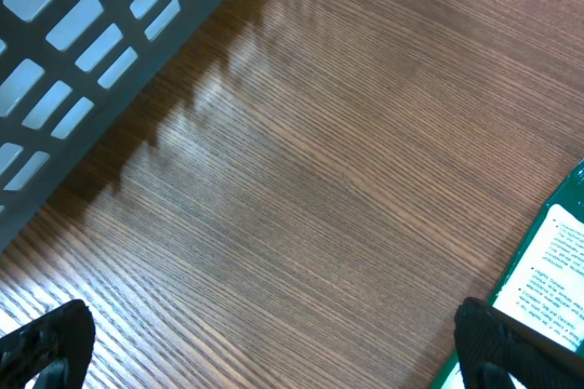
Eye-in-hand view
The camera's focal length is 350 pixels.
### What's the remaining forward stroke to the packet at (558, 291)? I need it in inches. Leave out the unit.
3

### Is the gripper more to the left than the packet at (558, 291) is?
Yes

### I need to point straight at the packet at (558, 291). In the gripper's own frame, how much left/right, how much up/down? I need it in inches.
right 6, down 3

